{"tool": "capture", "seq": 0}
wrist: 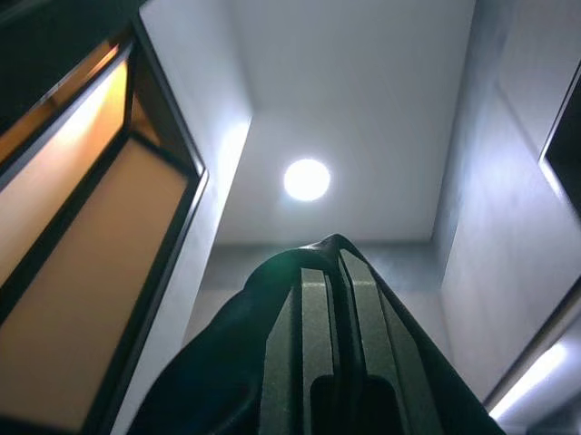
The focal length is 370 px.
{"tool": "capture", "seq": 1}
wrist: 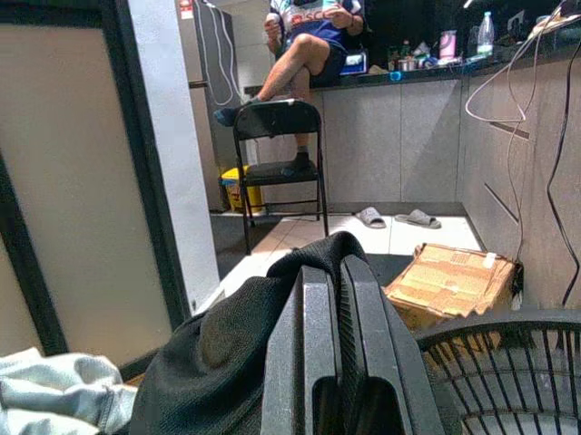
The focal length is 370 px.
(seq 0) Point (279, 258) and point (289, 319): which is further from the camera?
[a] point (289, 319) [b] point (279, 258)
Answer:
b
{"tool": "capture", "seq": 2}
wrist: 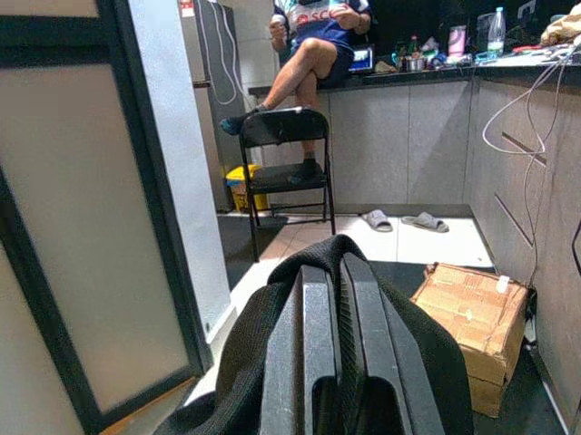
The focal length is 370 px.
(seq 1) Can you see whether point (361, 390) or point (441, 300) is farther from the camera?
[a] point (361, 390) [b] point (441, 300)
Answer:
b
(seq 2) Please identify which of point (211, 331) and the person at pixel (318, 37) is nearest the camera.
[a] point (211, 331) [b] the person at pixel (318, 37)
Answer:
a
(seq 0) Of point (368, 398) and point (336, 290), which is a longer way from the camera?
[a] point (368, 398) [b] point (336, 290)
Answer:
b
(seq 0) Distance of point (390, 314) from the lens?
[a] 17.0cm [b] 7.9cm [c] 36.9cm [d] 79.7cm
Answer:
b
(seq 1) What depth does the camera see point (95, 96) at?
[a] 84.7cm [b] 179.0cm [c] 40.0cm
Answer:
a
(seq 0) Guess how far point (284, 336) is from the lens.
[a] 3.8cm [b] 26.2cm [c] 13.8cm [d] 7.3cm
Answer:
d
